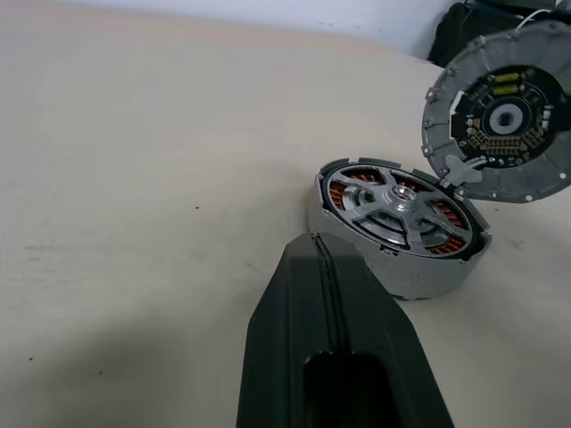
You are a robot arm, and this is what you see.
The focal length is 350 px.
Relative to the camera, pixel column 295, row 242 sits at a depth of nine centimetres.
From where the picture was taken, pixel column 130, row 412 is about ten centimetres away.
From the camera's viewpoint, the closer of pixel column 205, row 363 and pixel column 530, row 140 is pixel column 205, row 363.
The depth of pixel column 473, row 236 is seventeen centimetres.
The 3D distance between pixel column 130, row 412 and pixel column 447, row 69 comes to twenty centimetres.
In this photo, of pixel column 447, row 69 and pixel column 71, row 311, the more distant one is pixel column 447, row 69.
Going straight from pixel column 71, row 311 to pixel column 530, row 140 covers twenty-one centimetres.
